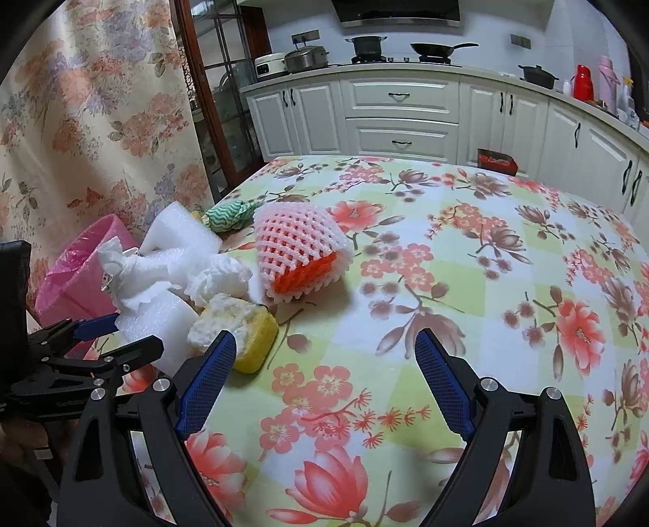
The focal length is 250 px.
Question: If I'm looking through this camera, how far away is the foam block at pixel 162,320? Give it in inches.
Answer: That's 6.5in.

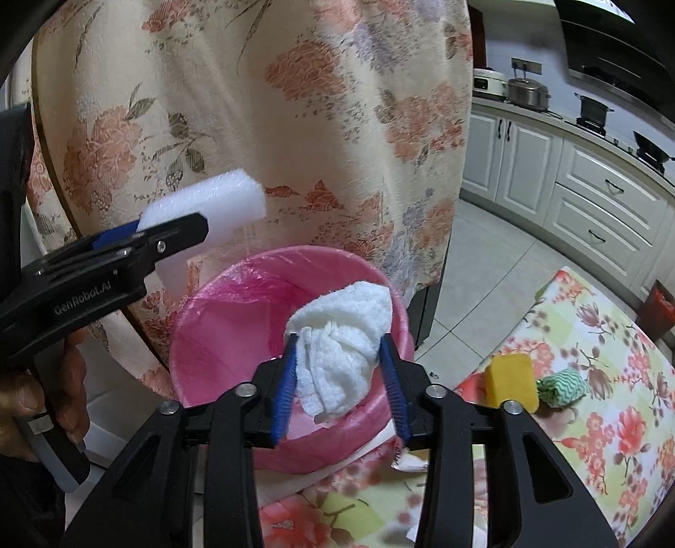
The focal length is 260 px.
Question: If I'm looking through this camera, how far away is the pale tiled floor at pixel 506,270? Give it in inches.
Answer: That's 45.9in.

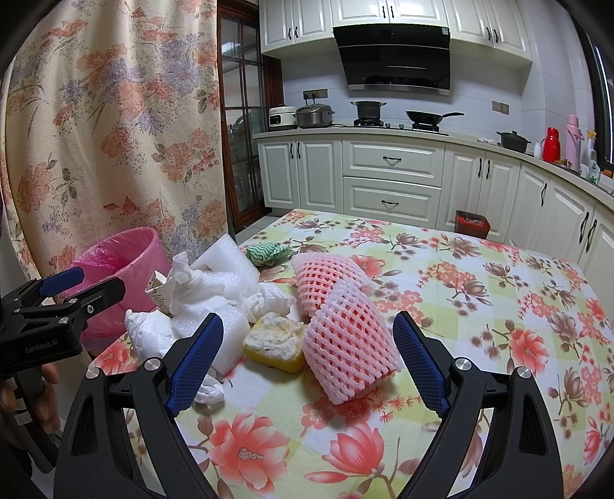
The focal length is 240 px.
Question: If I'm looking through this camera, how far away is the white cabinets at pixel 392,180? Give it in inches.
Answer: That's 60.9in.

